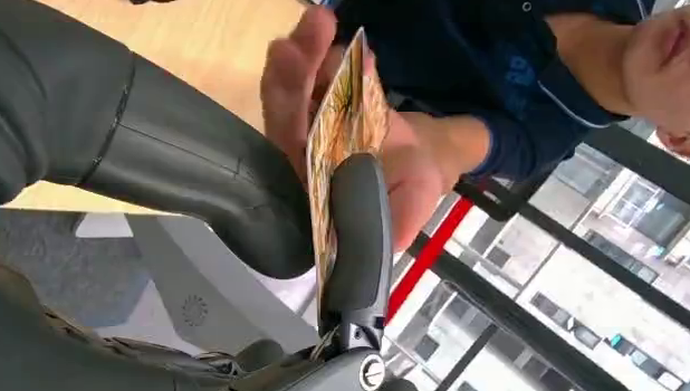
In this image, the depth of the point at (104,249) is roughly 1.55 m.
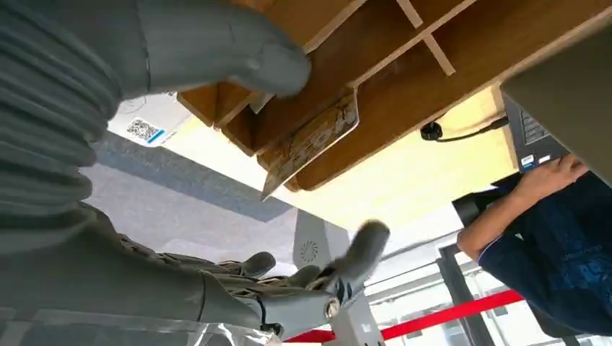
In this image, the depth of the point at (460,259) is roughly 2.93 m.
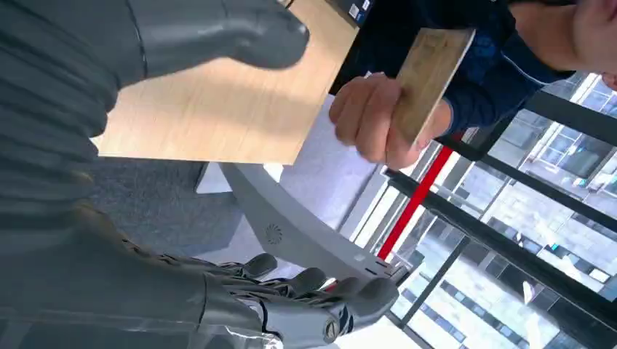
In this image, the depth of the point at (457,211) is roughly 2.68 m.
